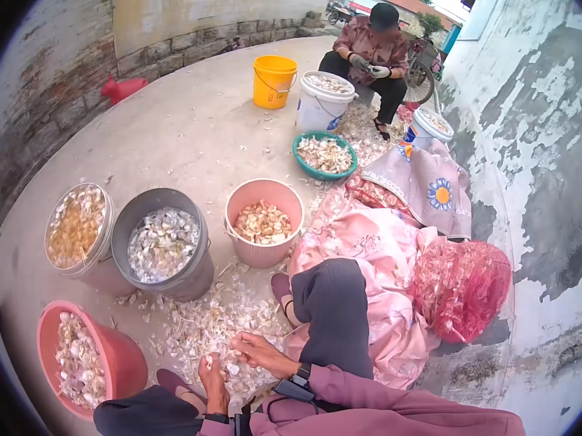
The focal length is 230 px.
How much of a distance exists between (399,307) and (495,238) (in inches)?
22.66

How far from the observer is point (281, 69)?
114.4 cm

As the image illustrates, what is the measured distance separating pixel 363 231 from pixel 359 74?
1125 millimetres

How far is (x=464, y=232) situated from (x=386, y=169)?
50.2cm

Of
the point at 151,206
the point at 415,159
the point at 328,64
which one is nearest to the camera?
the point at 151,206

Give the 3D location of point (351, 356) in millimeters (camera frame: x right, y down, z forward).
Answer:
(110, 268, 359)

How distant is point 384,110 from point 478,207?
2.861 feet

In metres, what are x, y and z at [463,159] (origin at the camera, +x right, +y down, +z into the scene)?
(1.242, -0.415, 1.232)

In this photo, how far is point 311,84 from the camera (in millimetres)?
1024

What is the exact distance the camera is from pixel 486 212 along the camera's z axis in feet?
2.611

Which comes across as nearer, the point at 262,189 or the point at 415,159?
the point at 262,189

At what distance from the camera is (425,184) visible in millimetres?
880

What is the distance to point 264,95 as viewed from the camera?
125.9 cm

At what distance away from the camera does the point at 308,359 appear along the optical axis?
14.28 inches

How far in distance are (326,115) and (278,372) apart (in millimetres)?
1145

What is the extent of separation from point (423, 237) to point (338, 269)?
62.2 cm

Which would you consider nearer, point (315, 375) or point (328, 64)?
point (315, 375)

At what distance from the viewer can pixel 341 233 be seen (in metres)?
0.925

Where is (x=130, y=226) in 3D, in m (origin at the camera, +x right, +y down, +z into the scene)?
(-0.487, 0.031, 0.551)

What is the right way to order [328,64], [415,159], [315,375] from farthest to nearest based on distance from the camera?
[328,64]
[415,159]
[315,375]

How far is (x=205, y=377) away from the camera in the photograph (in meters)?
0.365

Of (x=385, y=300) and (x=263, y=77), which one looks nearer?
(x=385, y=300)

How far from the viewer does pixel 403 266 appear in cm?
69.0
